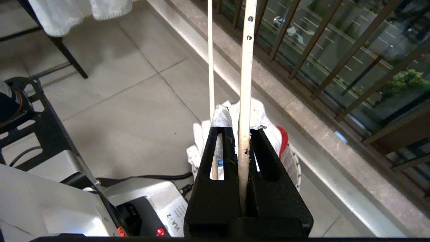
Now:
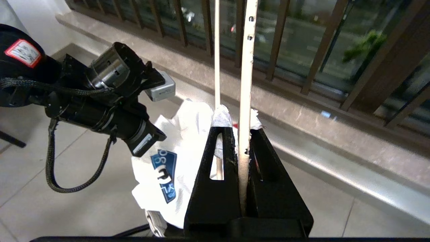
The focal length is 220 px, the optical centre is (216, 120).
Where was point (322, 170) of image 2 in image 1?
[325, 183]
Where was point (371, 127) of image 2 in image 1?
[379, 165]
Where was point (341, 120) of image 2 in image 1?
[357, 151]
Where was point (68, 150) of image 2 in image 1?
[121, 94]
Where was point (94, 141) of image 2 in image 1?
[145, 94]
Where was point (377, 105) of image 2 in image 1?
[391, 150]
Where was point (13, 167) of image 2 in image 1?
[75, 93]
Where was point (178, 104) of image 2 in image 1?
[221, 87]
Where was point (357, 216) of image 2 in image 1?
[338, 228]
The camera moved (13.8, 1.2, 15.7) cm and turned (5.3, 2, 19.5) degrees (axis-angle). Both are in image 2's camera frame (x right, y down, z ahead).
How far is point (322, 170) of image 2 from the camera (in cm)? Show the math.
In image 1: (325, 183)
Lens distortion: small
With the camera's turn undone = (325, 183) rotated by (-5.3, -2, -19.5) degrees = (336, 164)
Shift in x = 336 - 322 = 14 px
Pixels from centre = 336 - 216 = 120 px
Depth = (focal length * move right - pixels from centre * move ahead) / shift = (220 * 13.8 - 120 * 15.7) / 14 = (3036 - 1884) / 14 = 1152 / 14 = 82.3 cm
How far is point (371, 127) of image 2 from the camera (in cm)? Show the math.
In image 1: (379, 165)
Lens distortion: small
With the camera's turn undone = (379, 165) rotated by (-5.3, -2, -19.5) degrees = (378, 129)
Shift in x = 378 - 371 = 7 px, too small to triangulate
Depth: about 64.8 cm
